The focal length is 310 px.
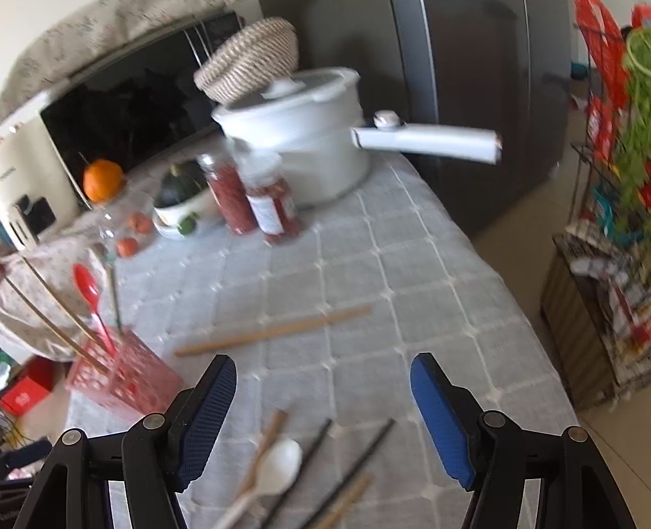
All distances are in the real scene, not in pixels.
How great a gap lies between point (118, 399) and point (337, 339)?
0.222 meters

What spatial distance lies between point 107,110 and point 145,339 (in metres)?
0.445

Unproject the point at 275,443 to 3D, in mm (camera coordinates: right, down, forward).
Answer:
(-45, 158, 241)

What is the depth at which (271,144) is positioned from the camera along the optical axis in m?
0.394

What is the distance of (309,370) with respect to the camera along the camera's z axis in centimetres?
29.0

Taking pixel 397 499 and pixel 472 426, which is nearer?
pixel 472 426

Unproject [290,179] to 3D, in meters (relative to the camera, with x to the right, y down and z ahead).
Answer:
(-0.049, -0.120, 0.426)

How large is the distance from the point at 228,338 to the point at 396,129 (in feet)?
1.138

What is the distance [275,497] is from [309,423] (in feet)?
0.249

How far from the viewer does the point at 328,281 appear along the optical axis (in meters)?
0.368

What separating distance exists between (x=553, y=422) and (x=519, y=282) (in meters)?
0.535

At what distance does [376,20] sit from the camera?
1.412ft

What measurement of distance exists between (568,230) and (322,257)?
41.1 centimetres

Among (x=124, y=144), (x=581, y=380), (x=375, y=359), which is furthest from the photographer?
(x=124, y=144)

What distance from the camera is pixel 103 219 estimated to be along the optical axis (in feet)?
1.545

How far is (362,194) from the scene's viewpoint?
47.5 cm

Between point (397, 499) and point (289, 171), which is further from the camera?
point (289, 171)

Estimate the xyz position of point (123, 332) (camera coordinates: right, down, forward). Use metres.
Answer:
(-0.189, 0.061, 0.240)

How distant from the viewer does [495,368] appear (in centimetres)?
23.9

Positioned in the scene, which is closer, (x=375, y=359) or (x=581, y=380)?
(x=375, y=359)

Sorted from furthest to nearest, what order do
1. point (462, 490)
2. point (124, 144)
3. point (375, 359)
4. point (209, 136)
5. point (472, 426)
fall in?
point (209, 136)
point (124, 144)
point (375, 359)
point (462, 490)
point (472, 426)

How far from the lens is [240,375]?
0.987 feet

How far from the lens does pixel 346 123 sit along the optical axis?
1.337ft
